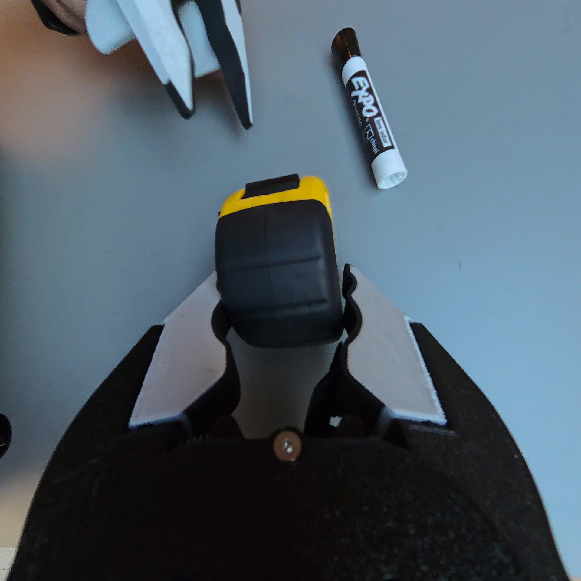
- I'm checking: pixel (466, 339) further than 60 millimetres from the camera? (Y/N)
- Y
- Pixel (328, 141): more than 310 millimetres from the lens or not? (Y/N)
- N
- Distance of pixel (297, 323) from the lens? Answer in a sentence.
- Looking through the camera, pixel (297, 323) is about 94 millimetres away.
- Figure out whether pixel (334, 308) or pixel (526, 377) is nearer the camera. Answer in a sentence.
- Looking at pixel (526, 377) and pixel (334, 308), what sits nearer the lens is pixel (334, 308).
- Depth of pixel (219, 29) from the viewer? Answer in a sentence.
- Pixel (219, 29) has a depth from the camera of 148 millimetres.
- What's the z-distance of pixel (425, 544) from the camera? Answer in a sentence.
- The z-distance from the camera to pixel (425, 544) is 39 millimetres.
